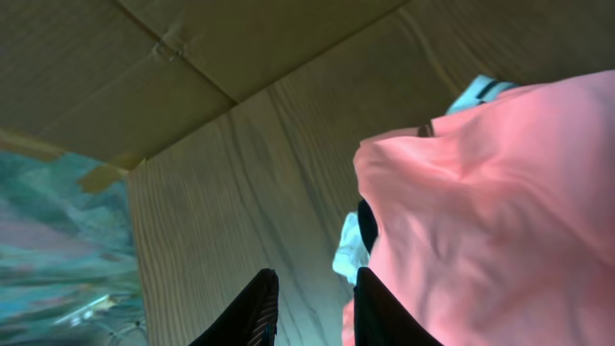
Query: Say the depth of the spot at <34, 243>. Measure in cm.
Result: ~58.0 cm.
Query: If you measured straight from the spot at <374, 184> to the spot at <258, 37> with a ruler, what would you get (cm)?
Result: ~24.1 cm.
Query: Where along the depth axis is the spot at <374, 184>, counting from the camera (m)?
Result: ~0.220 m.
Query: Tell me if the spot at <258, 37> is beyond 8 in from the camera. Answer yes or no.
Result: Yes.
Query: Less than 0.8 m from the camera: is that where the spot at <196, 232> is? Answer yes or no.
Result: Yes.
